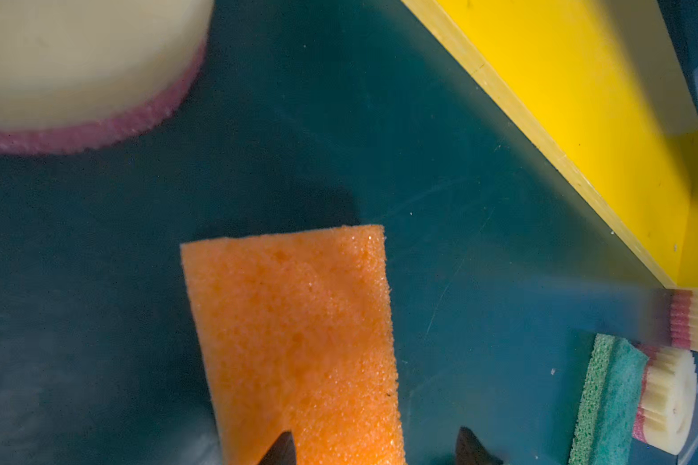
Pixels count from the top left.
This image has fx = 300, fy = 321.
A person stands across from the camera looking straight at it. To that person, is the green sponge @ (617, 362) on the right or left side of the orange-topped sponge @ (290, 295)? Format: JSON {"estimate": "left"}
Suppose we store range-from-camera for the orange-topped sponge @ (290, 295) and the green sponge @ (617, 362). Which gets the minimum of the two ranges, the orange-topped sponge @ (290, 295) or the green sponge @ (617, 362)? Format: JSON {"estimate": "the orange-topped sponge"}
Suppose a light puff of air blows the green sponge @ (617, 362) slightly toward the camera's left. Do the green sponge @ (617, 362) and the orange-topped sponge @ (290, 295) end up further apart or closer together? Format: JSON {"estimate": "closer together"}
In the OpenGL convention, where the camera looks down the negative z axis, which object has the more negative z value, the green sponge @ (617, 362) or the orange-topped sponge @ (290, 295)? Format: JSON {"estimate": "the green sponge"}
